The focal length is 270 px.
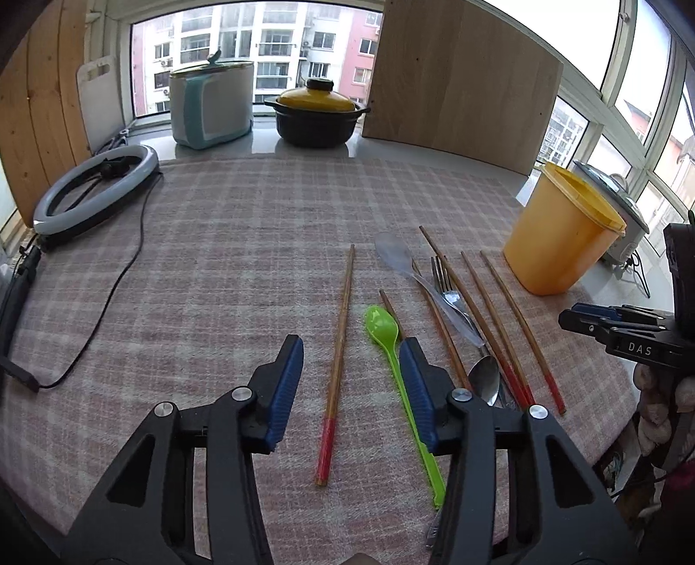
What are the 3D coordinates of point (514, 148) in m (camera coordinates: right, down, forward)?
(0.468, -0.370, 0.579)

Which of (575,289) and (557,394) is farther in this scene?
(575,289)

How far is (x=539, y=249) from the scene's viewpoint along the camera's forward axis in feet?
0.839

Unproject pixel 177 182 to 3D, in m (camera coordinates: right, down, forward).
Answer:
(-0.244, -0.142, 0.312)

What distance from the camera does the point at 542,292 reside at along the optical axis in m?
0.278

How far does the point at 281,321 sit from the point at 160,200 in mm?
248

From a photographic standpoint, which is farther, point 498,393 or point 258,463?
point 498,393

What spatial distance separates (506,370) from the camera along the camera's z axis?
20.6 cm

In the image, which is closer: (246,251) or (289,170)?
(246,251)

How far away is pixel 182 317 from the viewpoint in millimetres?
193

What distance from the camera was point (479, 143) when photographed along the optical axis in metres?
0.563

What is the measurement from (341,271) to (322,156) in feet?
0.839

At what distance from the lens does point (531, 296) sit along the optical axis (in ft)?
0.928

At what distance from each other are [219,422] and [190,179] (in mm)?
369

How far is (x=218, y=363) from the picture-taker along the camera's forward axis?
6.98 inches

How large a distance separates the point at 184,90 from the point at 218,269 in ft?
1.057

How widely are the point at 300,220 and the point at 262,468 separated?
9.76 inches

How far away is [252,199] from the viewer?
308mm

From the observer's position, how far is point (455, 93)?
1.523 feet

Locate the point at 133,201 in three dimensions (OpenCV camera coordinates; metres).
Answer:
(-0.294, -0.109, 0.270)

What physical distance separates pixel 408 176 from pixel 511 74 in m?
0.455

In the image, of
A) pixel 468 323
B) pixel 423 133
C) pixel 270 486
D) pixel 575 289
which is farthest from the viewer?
pixel 423 133

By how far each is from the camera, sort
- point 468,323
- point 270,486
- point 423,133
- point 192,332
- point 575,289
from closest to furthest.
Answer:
1. point 270,486
2. point 192,332
3. point 468,323
4. point 575,289
5. point 423,133
